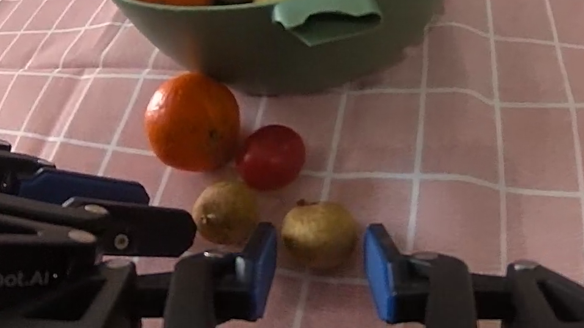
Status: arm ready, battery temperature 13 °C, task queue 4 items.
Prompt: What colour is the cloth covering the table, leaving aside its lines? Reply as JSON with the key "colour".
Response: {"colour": "pink"}

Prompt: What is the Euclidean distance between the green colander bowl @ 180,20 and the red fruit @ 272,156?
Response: The distance is about 0.064 m.

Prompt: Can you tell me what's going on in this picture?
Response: A robot gripper with blue-tipped fingers is reaching towards a few round fruit-like items on a checked cloth, with a green bowl behind them.

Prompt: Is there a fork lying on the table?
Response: No, there isn't a fork in view.

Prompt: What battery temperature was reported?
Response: 13 °C

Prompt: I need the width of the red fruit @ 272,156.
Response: Best guess: 0.026 m.

